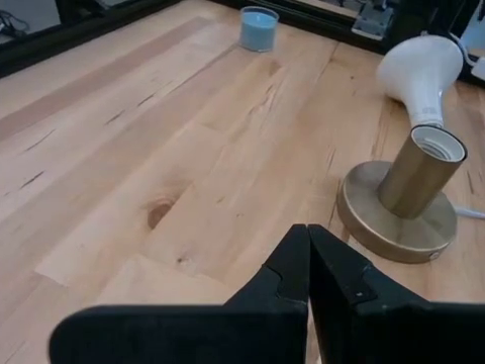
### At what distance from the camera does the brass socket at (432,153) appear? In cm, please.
About 22.4 cm.

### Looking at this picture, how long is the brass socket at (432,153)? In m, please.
0.071 m, roughly.

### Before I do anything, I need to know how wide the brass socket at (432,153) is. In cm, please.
Probably around 3.9 cm.

